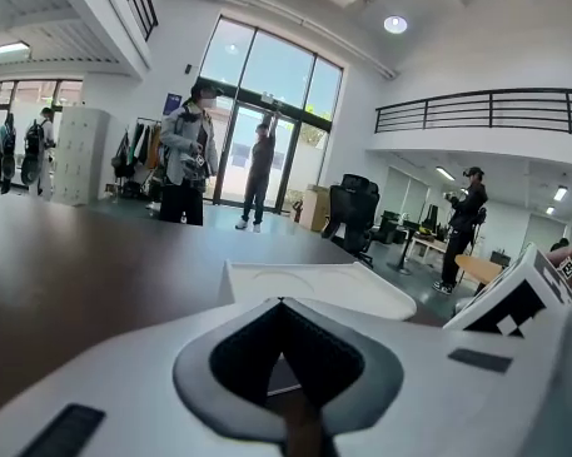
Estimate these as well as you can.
Query: Find which of point (218, 53) and point (259, 65) lies farther from the camera.
A: point (259, 65)
B: point (218, 53)
Result: A: point (259, 65)
Query: how far away is point (259, 65) from point (173, 70)
A: 14.3 feet
B: 3.0 feet
C: 31.4 feet
D: 6.5 feet
Result: D: 6.5 feet
Query: What's the z-distance of point (333, 182) from the camera?
A: 16.5 feet
B: 8.3 feet
Result: A: 16.5 feet
Query: If I'm looking through this camera, how far away is point (327, 110)?
A: 14.8 feet
B: 10.3 feet
Result: A: 14.8 feet
Query: Depth estimate for point (173, 70), please.
A: 17.8 feet
B: 8.7 feet
Result: B: 8.7 feet
Query: Please report the distance between the lens and point (247, 41).
A: 6.5 feet
B: 16.4 feet
C: 10.3 feet
D: 26.1 feet
Result: C: 10.3 feet
Query: Point (172, 44) — depth?
A: 13.3 feet
B: 7.9 feet
Result: B: 7.9 feet
Query: If you measured straight from point (172, 44) to point (247, 41) with a ruler, what would you get?
A: 9.8 feet
B: 16.6 feet
C: 3.4 feet
D: 5.7 feet
Result: D: 5.7 feet
